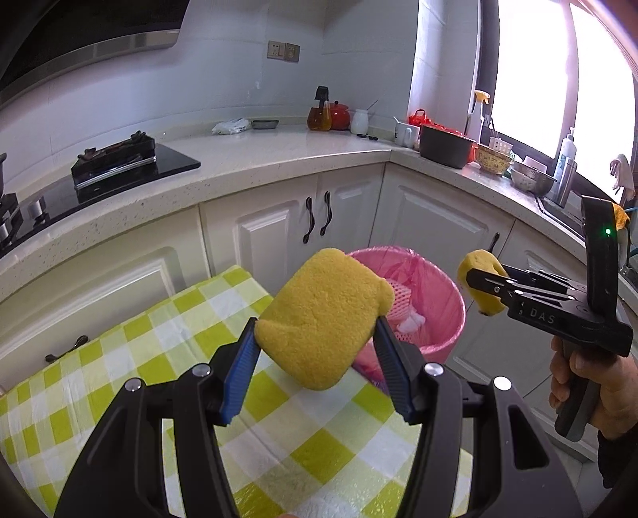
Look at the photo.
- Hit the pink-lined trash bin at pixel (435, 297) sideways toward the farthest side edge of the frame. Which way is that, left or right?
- Left.
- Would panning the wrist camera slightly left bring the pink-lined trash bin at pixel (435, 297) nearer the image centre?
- No.
